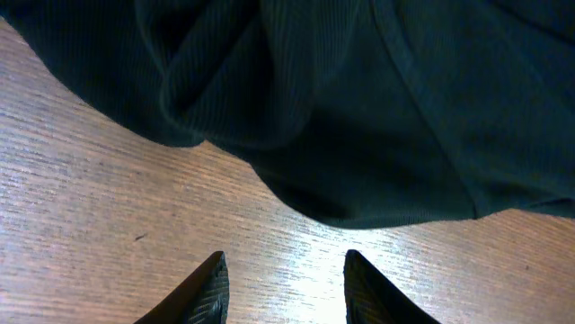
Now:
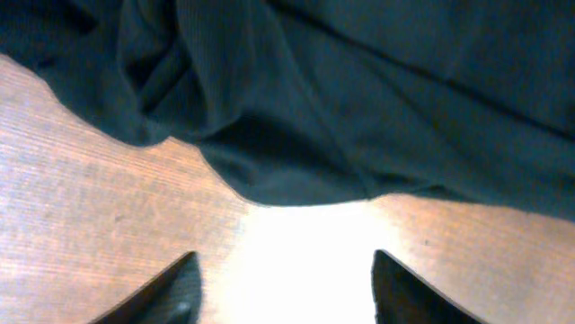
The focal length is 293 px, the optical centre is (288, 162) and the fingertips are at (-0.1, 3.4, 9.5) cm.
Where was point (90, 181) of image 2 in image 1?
[100, 187]
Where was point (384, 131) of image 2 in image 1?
[507, 126]
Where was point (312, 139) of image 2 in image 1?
[405, 140]
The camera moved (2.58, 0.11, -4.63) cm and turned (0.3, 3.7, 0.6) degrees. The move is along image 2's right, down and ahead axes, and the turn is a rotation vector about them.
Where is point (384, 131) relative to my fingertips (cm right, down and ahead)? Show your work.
Match in image 1: (507, 126)
Lens distortion: small
Without the rotation = (507, 126) rotated by (-0.3, -3.7, -0.6) degrees = (478, 127)
Disparity in x = 478 - 384 = 94 px
Pixels from centre = 478 - 288 = 190 px
Depth = (focal length · move right - pixels from centre · move ahead) / disparity = (293 · 2.58 - 190 · (-4.63)) / 94 = (755.94 - (-879.7)) / 94 = 1635.64 / 94 = 17.4 cm
Right of the camera = (x - centre x) · depth / focal length = (384 - 288) · 17.4 / 293 = 5.7 cm
Down from the camera = (y - centre y) · depth / focal length = (131 - 162) · 17.4 / 293 = -1.8 cm
Offset = (right, down, depth) - fingertips = (5.7, -1.8, 17.4) - (-0.1, 3.4, 9.5) = (5.8, -5.2, 7.9) cm
If I closed now, would that point be between the fingertips? no
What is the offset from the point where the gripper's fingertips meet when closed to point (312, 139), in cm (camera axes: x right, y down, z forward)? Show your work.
Match in image 1: (405, 140)
Lens distortion: small
Without the rotation = (405, 140) rotated by (-0.3, -3.7, -0.6) degrees = (383, 141)
Disparity in x = 383 - 312 = 71 px
Pixels from centre = 383 - 288 = 95 px
Depth = (focal length · move right - pixels from centre · move ahead) / disparity = (293 · 2.58 - 95 · (-4.63)) / 71 = (755.94 - (-439.85)) / 71 = 1195.79 / 71 = 16.8 cm
Right of the camera = (x - centre x) · depth / focal length = (312 - 288) · 16.8 / 293 = 1.4 cm
Down from the camera = (y - centre y) · depth / focal length = (139 - 162) · 16.8 / 293 = -1.3 cm
Offset = (right, down, depth) - fingertips = (1.4, -1.3, 16.8) - (-0.1, 3.4, 9.5) = (1.5, -4.7, 7.3) cm
If I closed now, would that point be between the fingertips? no
